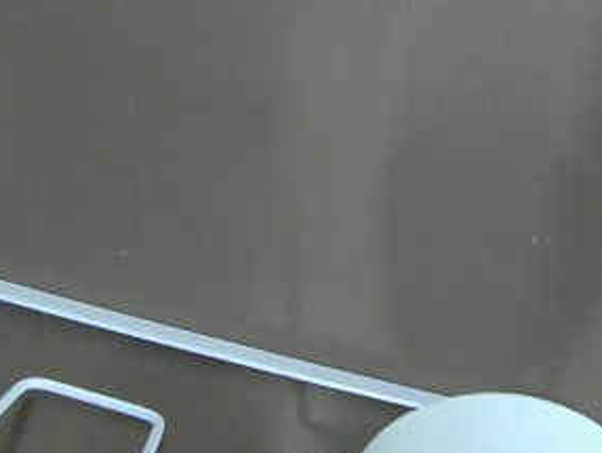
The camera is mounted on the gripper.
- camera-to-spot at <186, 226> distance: 0.316 meters
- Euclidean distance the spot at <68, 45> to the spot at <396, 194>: 0.111 meters
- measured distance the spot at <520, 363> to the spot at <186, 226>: 0.116 meters
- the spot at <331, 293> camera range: 0.315 meters
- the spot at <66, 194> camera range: 0.318 meters
